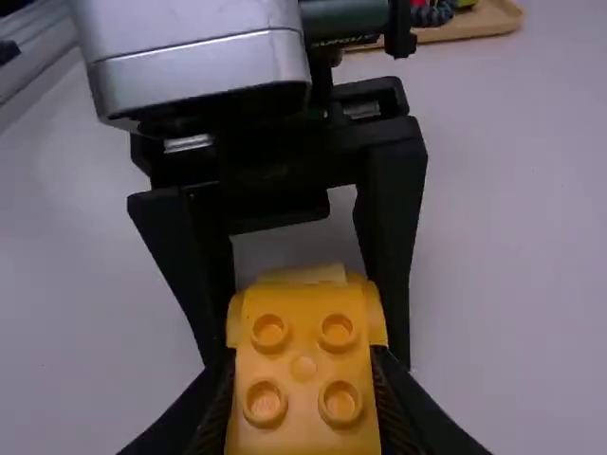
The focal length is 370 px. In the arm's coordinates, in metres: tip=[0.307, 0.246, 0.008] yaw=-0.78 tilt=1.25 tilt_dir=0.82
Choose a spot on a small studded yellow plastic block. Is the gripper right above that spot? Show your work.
Small studded yellow plastic block: pixel (302, 334)
Going straight down, the gripper lands at: (307, 368)
Gap right in the image ≈ 0.000 m
Gap up in the image ≈ 0.003 m
Image right, in the arm's axes = (cos(yaw), sin(yaw)) = (cos(-0.78), sin(-0.78)) = (0.711, -0.703)
Image up, in the arm's axes = (-sin(yaw), cos(yaw)) = (0.703, 0.711)
Move = gap right * image right + gap up * image up = 0.000 * (0.711, -0.703) + 0.003 * (0.703, 0.711) = (0.002, 0.002) m
Target = tip + move = (0.307, 0.246) + (0.002, 0.002) = (0.309, 0.248) m
Length of the move = sqrt(0.002^2 + 0.002^2) = 0.003 m
Lined up (within 0.02 m)? 0.003 < 0.02, so yes
